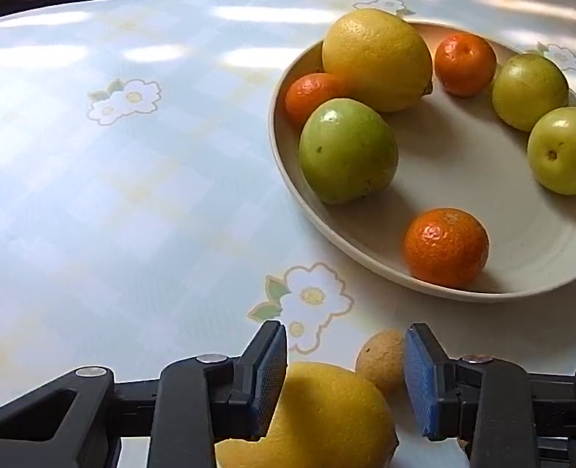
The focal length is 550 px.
how far away is the surface at x=438, y=43 from the camera in this shot
Answer in inches. Number only. 12.9
Range to the pale checked tablecloth seen at x=21, y=164, in inches? Number only. 10.9
Does the surface at x=238, y=261 appear deeper in the image than the surface at x=229, y=122? no
Estimate the true distance between the pale checked tablecloth seen at x=21, y=164 and the surface at x=238, y=261. Answer in inches. Number only. 5.3
Estimate the camera's range to the surface at x=571, y=304. Answer in inches. Number only. 9.8
Measure the straight-line distance from the surface at x=118, y=257 to the surface at x=192, y=218. Answer in inches. Number only. 1.6
The surface at x=192, y=218 — depth, in inches? Number only. 10.4
